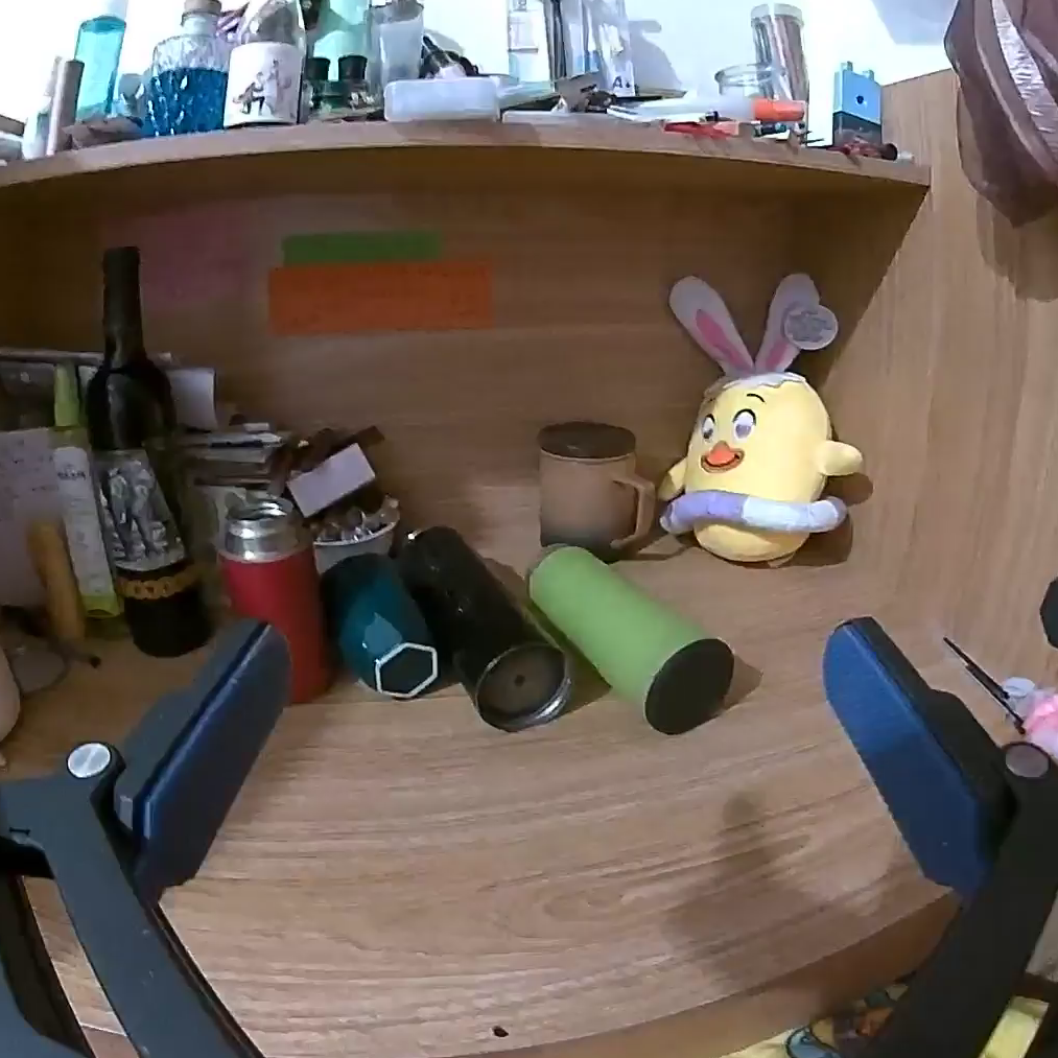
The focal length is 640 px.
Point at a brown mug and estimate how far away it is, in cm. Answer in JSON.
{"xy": [588, 488], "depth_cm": 56.6}
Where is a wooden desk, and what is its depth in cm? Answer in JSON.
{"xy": [455, 832], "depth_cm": 28.2}
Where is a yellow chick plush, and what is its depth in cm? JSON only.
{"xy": [758, 467], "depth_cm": 54.0}
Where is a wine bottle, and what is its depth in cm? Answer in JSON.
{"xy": [137, 446], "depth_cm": 36.5}
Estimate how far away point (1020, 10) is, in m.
0.213
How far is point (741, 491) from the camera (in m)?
0.542
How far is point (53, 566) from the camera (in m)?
0.378
